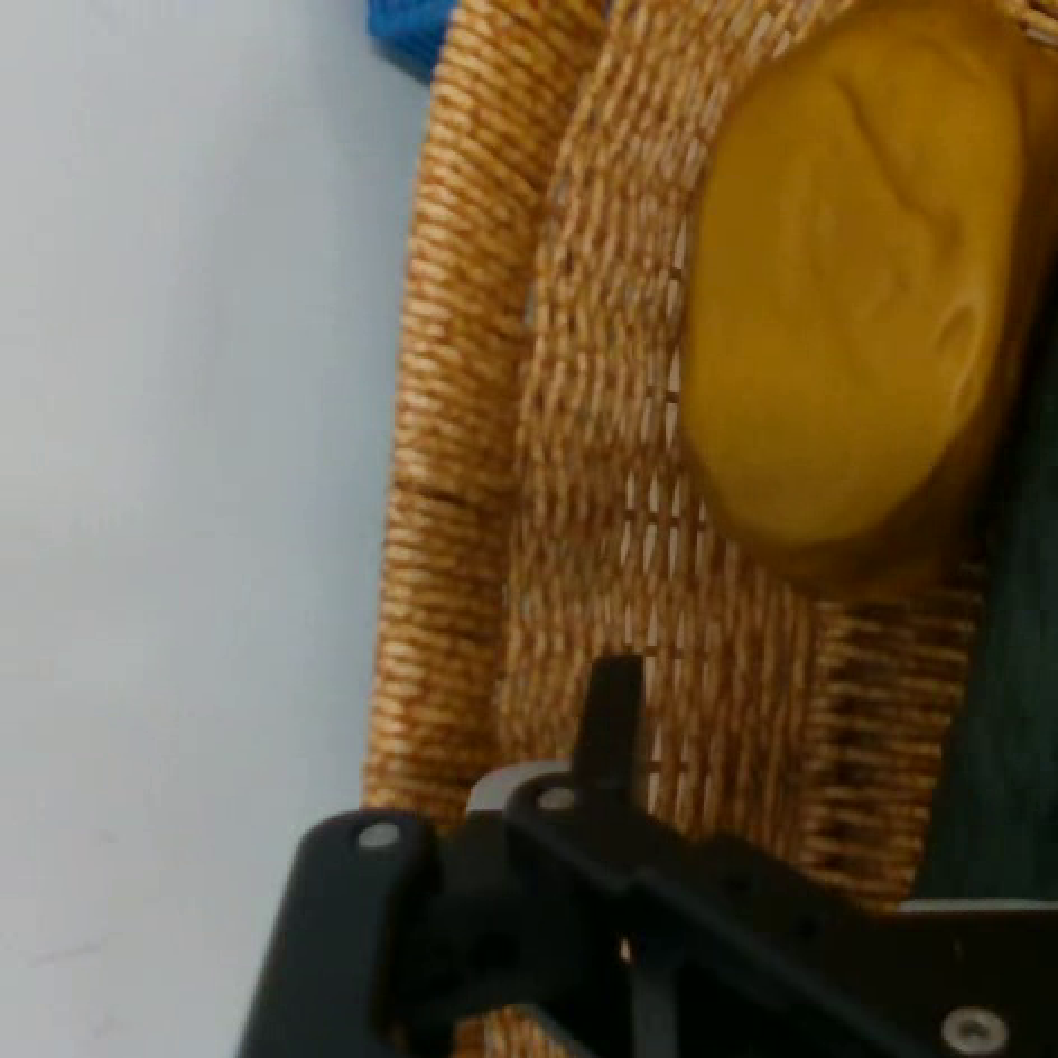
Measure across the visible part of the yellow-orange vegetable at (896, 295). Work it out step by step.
Physical span ≈ 5.0 cm
Edge pixels: (690, 234), (1027, 334)
Span in pixels = √((1027 − 690)² + (334 − 234)²) = 352 px
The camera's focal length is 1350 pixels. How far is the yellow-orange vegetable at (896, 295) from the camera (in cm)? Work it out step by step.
Depth = focal length × physical span ÷ span in pixels = 1350 × 5.0 ÷ 352 = 19.2 cm
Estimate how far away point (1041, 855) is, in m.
0.178
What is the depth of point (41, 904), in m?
0.314
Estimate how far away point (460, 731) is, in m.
0.201
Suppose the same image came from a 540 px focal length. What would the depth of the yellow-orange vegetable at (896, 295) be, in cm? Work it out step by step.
Depth = focal length × physical span ÷ span in pixels = 540 × 5.0 ÷ 352 = 7.7 cm
